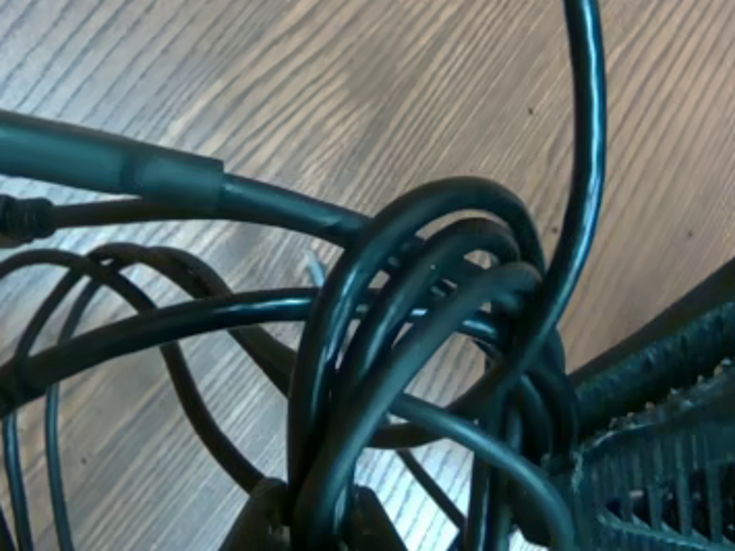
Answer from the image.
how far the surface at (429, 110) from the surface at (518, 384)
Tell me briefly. About 27.9cm apart.
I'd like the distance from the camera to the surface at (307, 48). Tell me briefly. About 34.6cm.
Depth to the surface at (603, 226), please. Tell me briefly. I'd say 41.4cm.
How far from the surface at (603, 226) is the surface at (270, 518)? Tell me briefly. It's about 37.3cm.
